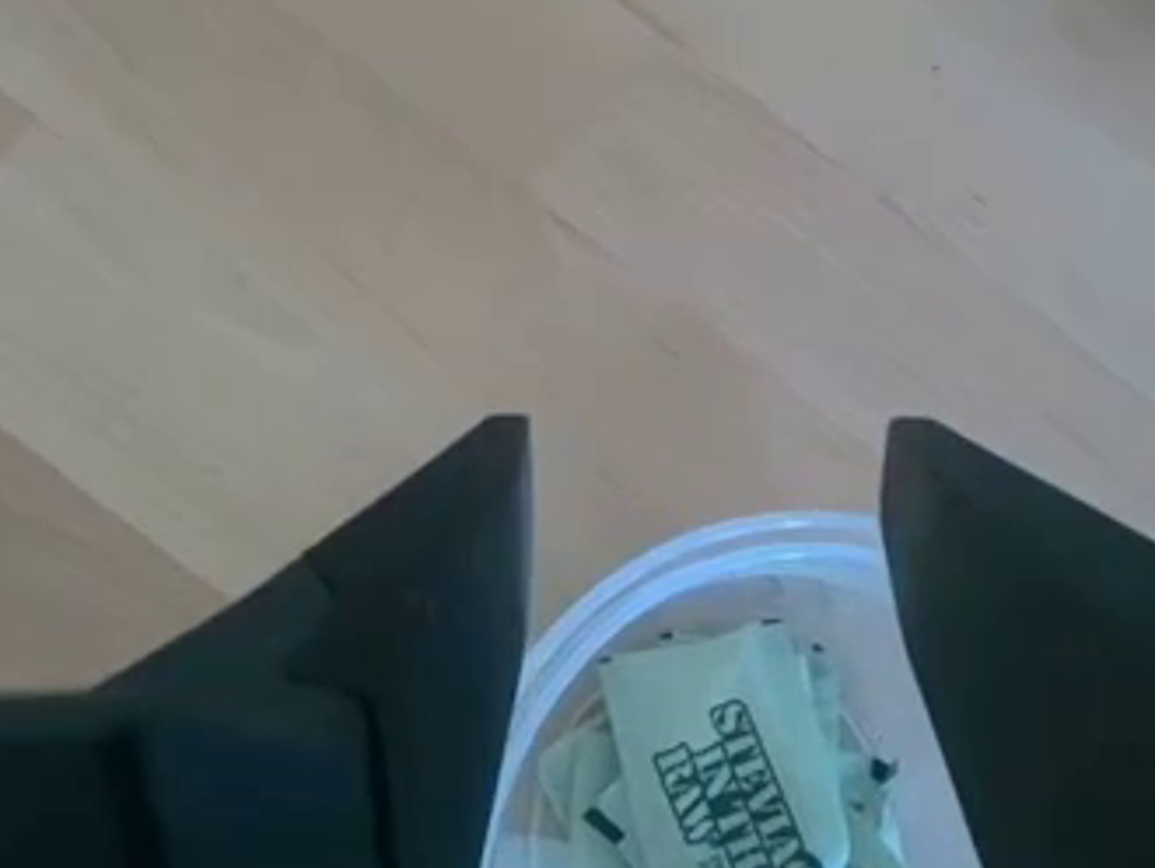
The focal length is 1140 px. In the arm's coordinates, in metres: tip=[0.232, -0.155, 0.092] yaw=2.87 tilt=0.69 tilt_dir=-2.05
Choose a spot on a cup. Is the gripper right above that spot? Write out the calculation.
Cup: pixel (568, 652)
Where the gripper would land: (602, 561)
Offset right in the image ≈ -0.005 m
Offset up in the image ≈ -0.012 m
Image right, in the arm's axes = (cos(yaw), sin(yaw)) = (cos(2.87), sin(2.87)) = (-0.963, 0.268)
Image up, in the arm's axes = (-sin(yaw), cos(yaw)) = (-0.268, -0.963)
Move = offset right × image right + offset up × image up = -0.005 × (-0.963, 0.268) + (-0.012) × (-0.268, -0.963) = (0.008, 0.010) m
Target = tip + move = (0.232, -0.155) + (0.008, 0.010) = (0.240, -0.145) m
Length of the move = √(0.008² + 0.010²) = 0.013 m
Lined up (within 0.02 m)? 0.013 < 0.02, so yes
